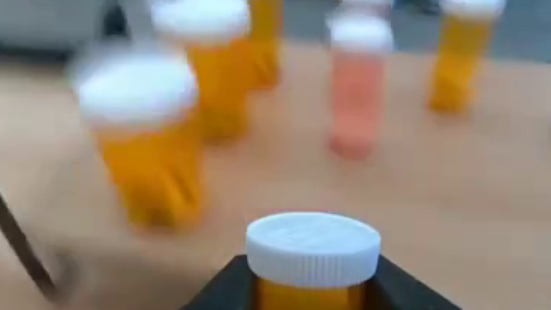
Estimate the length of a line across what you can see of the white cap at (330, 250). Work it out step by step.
Actual size ≈ 2.6 cm
Edge pixels: (246, 250), (379, 250)
Apparent size = 379 - 246 = 133 px
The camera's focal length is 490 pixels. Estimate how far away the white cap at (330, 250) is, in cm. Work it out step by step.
Distance from the camera = focal length * actual size / apparent size = 490 * 2.6 / 133 = 9.6 cm
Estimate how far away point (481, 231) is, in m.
0.209
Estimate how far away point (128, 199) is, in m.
0.209
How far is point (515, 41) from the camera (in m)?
1.973
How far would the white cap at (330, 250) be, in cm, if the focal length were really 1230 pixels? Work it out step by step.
Distance from the camera = focal length * actual size / apparent size = 1230 * 2.6 / 133 = 24.0 cm
